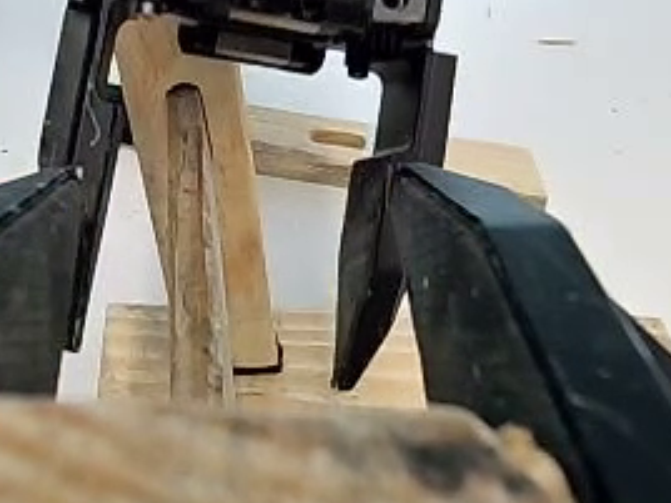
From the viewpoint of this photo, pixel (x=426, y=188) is 9.3 centimeters away.
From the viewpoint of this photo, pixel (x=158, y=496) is 5.5 centimeters away.
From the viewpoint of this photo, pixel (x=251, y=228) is 24.6 centimeters away.
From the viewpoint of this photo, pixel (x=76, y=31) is 17.0 centimeters away.
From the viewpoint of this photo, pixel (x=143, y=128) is 21.7 centimeters away.
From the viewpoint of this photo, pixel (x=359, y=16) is 16.6 centimeters away.
